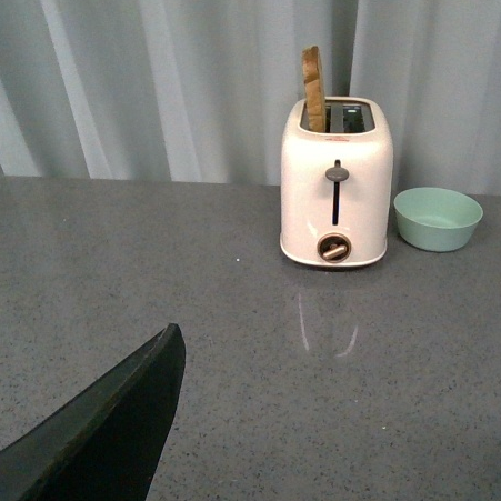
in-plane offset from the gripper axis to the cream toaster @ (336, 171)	0.011 meters right, 0.088 meters down
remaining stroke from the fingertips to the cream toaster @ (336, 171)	0.355 meters
